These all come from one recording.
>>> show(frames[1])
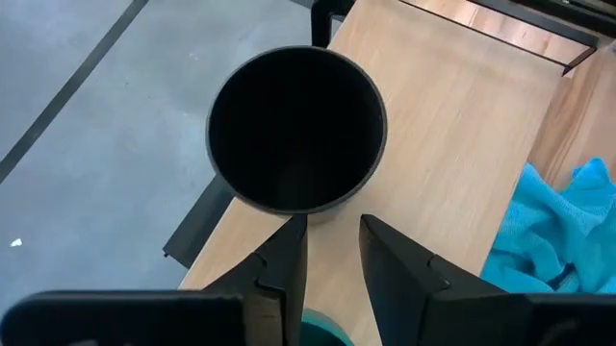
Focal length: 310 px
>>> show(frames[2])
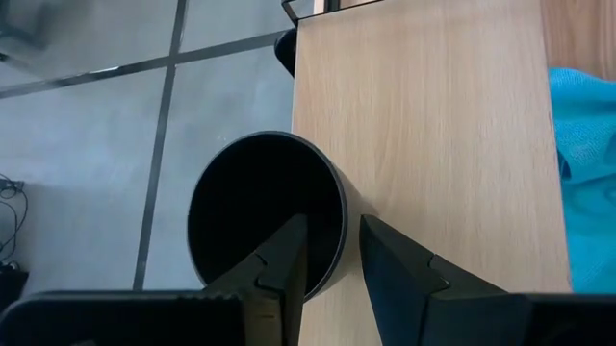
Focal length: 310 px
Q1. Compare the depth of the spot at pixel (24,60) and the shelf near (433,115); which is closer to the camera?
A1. the shelf near (433,115)

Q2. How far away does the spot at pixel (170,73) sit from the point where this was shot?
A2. 1.99 m

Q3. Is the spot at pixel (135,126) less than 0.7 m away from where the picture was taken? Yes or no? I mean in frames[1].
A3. no

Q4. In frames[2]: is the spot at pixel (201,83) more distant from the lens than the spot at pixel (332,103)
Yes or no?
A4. yes

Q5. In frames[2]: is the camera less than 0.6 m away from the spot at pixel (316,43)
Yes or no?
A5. yes

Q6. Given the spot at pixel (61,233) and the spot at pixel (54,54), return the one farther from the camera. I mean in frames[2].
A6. the spot at pixel (54,54)

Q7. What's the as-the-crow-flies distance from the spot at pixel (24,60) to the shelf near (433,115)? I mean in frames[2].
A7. 3.74 m

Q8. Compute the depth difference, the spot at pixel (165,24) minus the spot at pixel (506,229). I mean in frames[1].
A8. 1.28 m

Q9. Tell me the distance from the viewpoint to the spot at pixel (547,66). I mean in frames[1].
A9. 0.27 m

